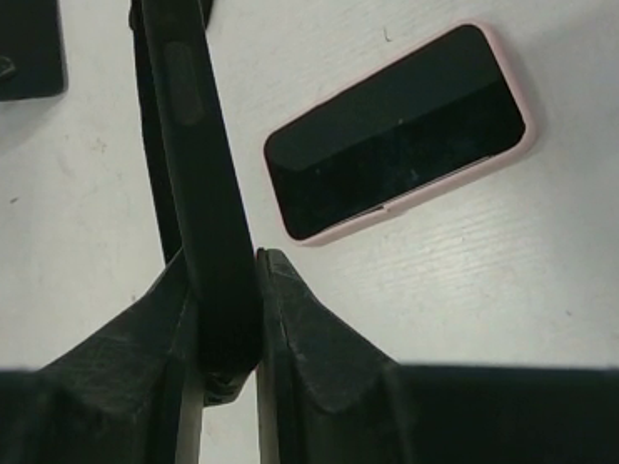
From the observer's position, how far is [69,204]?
0.518 meters

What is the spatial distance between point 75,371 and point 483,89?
281mm

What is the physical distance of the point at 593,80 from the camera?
30.3 cm

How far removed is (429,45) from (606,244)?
0.126 metres

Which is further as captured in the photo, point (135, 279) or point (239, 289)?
point (135, 279)

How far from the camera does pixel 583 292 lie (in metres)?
0.305

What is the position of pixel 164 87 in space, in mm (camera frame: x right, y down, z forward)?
(-27, -27, 118)

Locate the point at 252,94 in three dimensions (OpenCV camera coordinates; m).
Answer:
(-0.036, -0.088, 0.414)

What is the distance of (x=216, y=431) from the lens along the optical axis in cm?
42.2

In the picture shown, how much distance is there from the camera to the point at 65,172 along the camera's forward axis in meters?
0.523

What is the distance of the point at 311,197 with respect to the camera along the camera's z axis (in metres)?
0.375

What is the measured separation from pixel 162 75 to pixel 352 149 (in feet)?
0.809

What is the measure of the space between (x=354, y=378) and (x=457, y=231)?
26.9 cm

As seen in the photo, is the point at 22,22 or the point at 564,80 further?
the point at 22,22

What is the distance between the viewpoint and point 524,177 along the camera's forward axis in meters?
0.320

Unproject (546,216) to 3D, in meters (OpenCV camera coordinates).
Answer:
(0.108, -0.008, 0.314)

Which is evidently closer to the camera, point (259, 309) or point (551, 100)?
point (259, 309)

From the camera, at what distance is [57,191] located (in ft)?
1.733

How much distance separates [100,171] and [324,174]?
0.700 feet

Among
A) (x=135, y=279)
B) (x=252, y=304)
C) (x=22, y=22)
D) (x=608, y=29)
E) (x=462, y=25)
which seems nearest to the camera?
(x=252, y=304)

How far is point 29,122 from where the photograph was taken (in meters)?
0.557

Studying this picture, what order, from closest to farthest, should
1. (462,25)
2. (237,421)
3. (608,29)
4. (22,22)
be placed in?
(608,29) < (462,25) < (237,421) < (22,22)

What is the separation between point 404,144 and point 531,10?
88 mm
